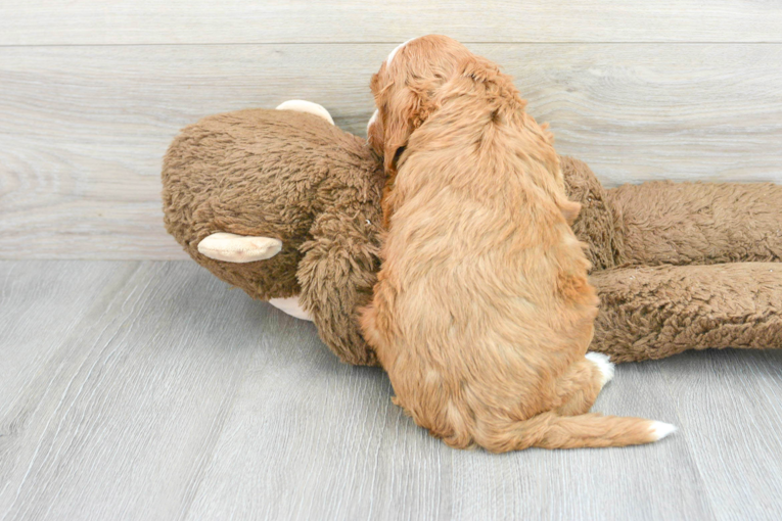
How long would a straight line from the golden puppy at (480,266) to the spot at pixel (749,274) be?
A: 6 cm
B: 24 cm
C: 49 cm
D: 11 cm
B
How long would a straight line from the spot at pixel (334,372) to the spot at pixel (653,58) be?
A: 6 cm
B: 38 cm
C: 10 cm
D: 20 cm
B
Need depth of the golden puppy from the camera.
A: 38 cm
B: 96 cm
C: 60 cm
C
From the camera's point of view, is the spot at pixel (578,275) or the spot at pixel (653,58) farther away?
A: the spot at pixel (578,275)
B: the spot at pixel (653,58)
B
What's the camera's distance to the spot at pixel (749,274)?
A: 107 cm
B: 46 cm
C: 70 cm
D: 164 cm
C
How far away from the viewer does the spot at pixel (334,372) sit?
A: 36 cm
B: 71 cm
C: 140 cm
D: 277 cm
B
